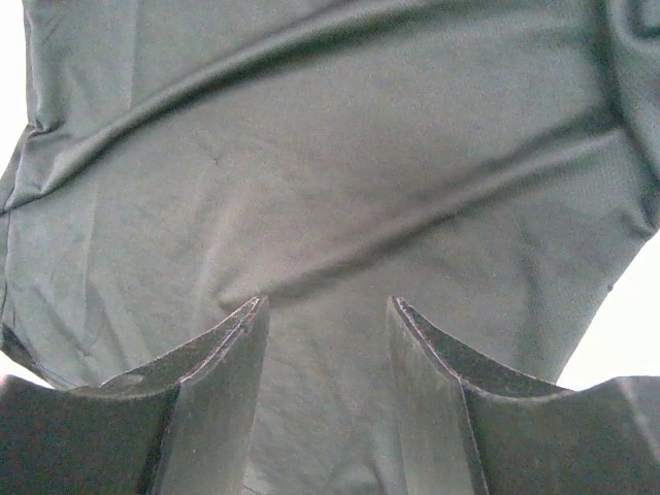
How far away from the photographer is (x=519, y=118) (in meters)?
0.200

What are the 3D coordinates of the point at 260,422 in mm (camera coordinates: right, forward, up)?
(-51, 292, -123)

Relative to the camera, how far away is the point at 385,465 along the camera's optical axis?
0.858 feet

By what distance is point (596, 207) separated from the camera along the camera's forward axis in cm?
19.4

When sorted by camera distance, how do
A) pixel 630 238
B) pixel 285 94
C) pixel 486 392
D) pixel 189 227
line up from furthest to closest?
pixel 189 227 → pixel 285 94 → pixel 630 238 → pixel 486 392

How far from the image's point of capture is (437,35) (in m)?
0.205

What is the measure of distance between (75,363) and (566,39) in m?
0.418

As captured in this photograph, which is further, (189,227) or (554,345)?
(189,227)

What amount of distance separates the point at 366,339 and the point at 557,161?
14.3cm

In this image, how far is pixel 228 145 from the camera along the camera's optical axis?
26.0 centimetres

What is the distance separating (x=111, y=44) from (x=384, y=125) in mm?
200

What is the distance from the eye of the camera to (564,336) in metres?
0.210

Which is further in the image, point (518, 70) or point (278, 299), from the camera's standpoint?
point (278, 299)

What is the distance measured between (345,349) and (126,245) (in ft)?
0.606

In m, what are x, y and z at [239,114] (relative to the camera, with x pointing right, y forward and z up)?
(-0.057, 0.253, 0.086)

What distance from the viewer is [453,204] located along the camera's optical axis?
215 mm

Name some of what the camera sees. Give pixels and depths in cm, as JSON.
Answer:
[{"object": "fabric", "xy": [330, 155], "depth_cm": 23.7}]

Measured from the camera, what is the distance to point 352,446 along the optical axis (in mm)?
268
